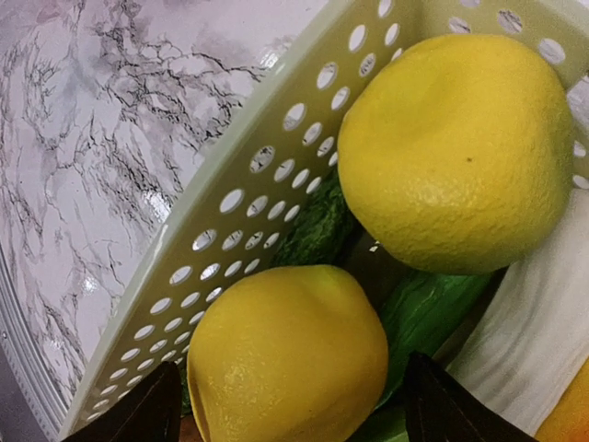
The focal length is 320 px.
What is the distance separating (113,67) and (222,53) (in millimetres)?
114

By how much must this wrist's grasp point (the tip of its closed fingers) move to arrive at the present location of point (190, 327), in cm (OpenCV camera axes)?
(-4.4, -0.4, 3.7)

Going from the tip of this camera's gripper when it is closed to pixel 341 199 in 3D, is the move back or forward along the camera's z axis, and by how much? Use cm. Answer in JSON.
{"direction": "forward", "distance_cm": 3.1}

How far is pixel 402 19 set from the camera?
83 millimetres

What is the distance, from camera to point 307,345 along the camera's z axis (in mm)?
73

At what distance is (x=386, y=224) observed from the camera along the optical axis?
2.87 inches

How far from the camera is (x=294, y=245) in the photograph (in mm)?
133

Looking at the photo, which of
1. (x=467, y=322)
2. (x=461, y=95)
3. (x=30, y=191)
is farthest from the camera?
(x=30, y=191)

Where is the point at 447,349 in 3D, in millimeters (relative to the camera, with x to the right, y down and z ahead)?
(64, 52, 108)

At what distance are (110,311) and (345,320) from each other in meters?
0.200

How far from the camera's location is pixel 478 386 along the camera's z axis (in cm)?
8.1

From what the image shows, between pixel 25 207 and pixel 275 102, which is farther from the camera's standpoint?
pixel 25 207

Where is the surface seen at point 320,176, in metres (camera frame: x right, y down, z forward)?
(0.013, -0.017, 0.126)

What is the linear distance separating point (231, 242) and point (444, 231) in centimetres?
7.1

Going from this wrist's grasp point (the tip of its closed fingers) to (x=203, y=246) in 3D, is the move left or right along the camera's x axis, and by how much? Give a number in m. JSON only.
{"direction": "left", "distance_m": 0.027}

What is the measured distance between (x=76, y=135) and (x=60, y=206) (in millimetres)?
65

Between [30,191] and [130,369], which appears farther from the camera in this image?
[30,191]

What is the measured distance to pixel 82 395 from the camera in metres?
0.099

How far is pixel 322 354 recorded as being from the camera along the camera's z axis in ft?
0.238

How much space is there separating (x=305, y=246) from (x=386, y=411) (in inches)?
3.10

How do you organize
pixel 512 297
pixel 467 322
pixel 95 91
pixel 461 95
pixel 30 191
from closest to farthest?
1. pixel 461 95
2. pixel 512 297
3. pixel 467 322
4. pixel 95 91
5. pixel 30 191

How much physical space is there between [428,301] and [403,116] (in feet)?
0.224

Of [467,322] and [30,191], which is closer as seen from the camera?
[467,322]

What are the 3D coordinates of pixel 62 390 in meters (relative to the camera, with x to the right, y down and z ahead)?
(-0.239, 0.183, 0.244)

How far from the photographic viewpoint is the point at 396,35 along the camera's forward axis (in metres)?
0.089

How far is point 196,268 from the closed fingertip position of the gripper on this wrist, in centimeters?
4.7

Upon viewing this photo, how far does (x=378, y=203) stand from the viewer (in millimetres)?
73
